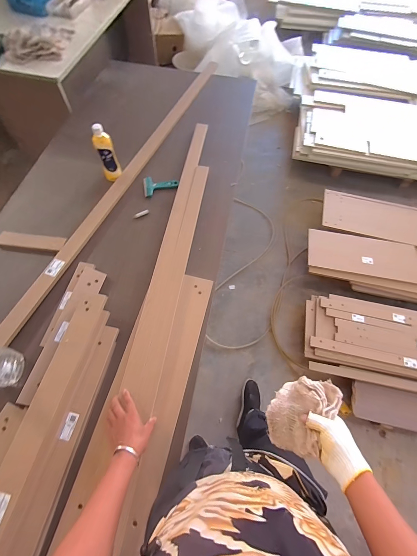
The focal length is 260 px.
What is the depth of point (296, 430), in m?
0.540
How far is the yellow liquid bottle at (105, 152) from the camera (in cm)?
98.8
